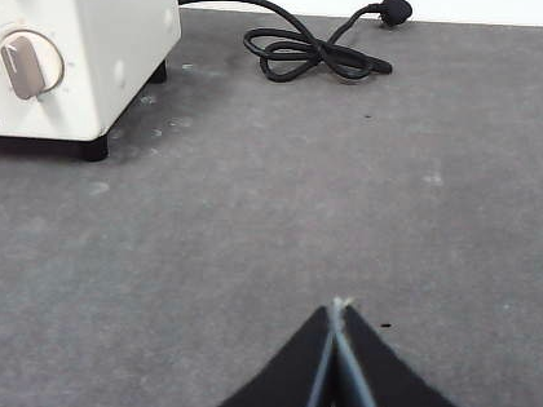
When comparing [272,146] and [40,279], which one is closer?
[40,279]

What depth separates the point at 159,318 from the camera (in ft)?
0.960

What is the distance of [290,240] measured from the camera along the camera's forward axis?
13.49 inches

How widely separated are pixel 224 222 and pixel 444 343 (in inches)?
5.90

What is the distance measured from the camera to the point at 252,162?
0.420 m

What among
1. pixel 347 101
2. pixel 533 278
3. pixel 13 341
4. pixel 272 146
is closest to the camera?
pixel 13 341

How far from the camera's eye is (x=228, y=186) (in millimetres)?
391

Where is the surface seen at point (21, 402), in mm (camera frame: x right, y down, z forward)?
(-102, 82, 254)

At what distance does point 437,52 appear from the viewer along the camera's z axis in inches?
24.38

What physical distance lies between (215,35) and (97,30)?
29.7cm

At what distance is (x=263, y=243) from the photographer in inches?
13.45

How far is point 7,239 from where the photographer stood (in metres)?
0.345

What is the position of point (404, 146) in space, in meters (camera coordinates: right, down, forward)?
(0.101, -0.044, 0.440)

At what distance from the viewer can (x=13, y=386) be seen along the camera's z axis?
261 mm

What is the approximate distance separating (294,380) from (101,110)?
1.052ft

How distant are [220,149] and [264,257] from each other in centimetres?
13.0

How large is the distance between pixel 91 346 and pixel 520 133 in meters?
0.358

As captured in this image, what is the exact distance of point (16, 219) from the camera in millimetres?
362

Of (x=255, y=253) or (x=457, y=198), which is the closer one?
(x=255, y=253)

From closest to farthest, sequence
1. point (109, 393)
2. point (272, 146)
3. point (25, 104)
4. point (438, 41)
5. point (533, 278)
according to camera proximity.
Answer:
1. point (109, 393)
2. point (533, 278)
3. point (25, 104)
4. point (272, 146)
5. point (438, 41)

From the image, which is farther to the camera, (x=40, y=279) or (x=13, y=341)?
(x=40, y=279)

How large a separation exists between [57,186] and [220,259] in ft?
0.426

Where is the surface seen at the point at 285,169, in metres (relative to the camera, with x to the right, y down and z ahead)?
(0.010, -0.024, 0.411)
